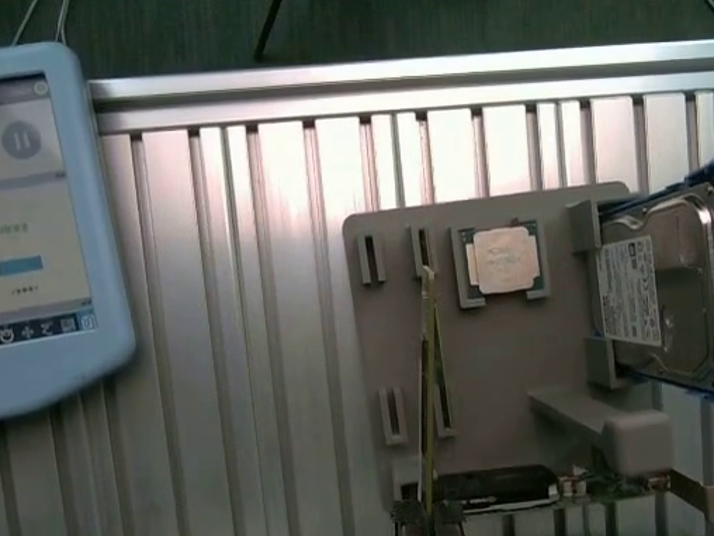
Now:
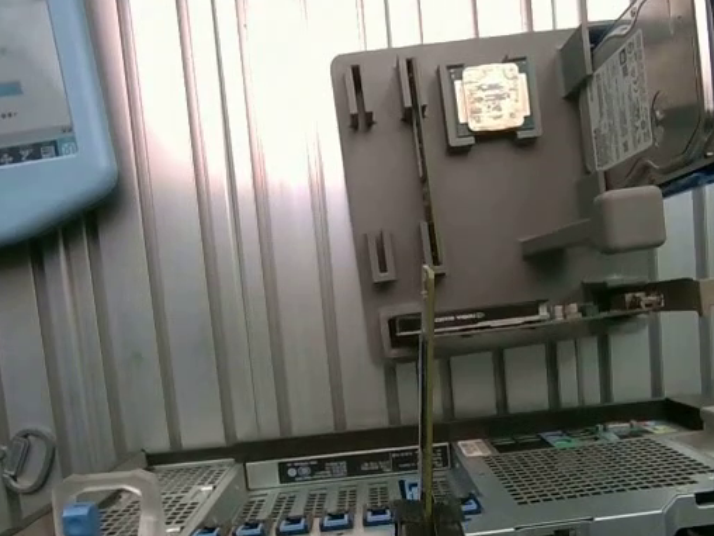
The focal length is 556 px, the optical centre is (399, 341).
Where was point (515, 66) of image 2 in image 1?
[525, 230]
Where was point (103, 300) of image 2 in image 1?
[121, 454]
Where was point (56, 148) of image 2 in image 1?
[76, 321]
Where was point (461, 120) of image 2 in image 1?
[472, 282]
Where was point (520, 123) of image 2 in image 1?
[530, 284]
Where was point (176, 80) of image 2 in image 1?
[191, 241]
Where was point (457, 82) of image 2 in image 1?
[468, 245]
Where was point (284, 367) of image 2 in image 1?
[298, 517]
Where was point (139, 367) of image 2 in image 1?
[157, 518]
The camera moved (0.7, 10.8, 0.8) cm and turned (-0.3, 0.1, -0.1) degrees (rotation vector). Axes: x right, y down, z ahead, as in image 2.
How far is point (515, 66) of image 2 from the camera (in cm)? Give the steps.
Match in image 1: (525, 230)
Lens distortion: small
Without the rotation = (525, 230) rotated by (0.3, -0.1, 0.1) degrees = (524, 227)
Parallax in y = 227 - 66 = 161 px
Pixels from centre = 227 - 341 = -114 px
Depth = (focal length * move down - pixels from centre * move ahead) / parallax = (556 * 10.8 - (-114) * 0.8) / 161 = (6004.8 - (-91.2)) / 161 = 6096 / 161 = 37.9 cm
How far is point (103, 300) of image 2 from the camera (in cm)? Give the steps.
Match in image 1: (121, 454)
Lens distortion: small
Without the rotation = (121, 454) rotated by (0.3, -0.1, 0.1) degrees = (120, 451)
Parallax in y = 451 - 300 = 151 px
Pixels from centre = 451 - 341 = 110 px
Depth = (focal length * move down - pixels from centre * move ahead) / parallax = (556 * 10.8 - 110 * 0.8) / 151 = (6004.8 - 88) / 151 = 5916.8 / 151 = 39.2 cm
